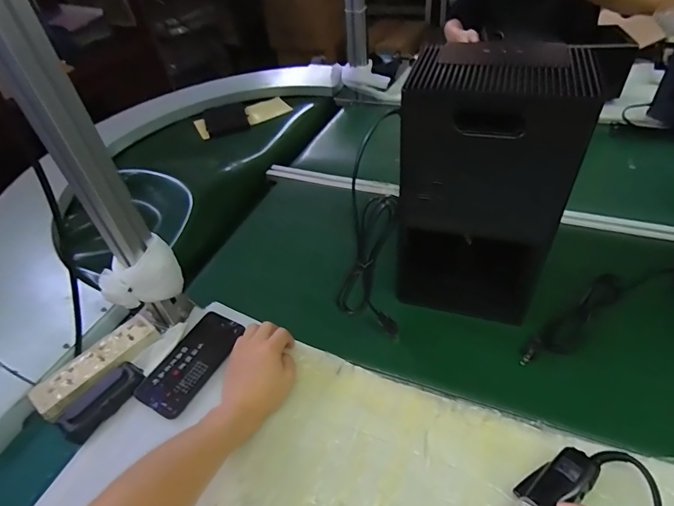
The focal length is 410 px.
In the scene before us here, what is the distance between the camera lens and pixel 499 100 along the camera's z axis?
1.317ft

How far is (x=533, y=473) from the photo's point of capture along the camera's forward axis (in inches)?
16.77

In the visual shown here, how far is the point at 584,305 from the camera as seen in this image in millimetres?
603

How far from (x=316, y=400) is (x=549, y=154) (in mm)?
395

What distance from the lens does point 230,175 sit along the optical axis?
936 mm

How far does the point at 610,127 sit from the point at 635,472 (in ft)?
2.82

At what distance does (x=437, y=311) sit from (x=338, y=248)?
0.749ft

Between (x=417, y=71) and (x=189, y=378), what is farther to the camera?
(x=189, y=378)

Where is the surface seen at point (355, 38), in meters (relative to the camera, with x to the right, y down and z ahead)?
(0.050, -0.589, 1.117)

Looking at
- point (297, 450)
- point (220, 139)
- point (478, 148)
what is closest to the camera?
point (478, 148)

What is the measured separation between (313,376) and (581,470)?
1.037ft

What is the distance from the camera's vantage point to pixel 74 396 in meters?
0.55

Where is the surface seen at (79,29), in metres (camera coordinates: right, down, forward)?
(-1.090, -0.945, 1.716)

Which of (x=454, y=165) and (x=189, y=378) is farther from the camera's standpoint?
(x=189, y=378)

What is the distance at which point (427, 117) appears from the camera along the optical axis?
43.4cm

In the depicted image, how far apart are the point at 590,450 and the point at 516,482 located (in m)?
0.09

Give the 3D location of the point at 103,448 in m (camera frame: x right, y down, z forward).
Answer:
(-0.302, 0.253, 0.525)

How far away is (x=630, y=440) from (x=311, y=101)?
3.684ft

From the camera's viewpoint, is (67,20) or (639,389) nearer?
(639,389)

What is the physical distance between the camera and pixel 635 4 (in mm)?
1091

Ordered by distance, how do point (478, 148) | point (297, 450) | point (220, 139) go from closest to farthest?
point (478, 148) < point (297, 450) < point (220, 139)

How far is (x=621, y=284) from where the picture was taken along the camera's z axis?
623mm

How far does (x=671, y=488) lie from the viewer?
415 mm
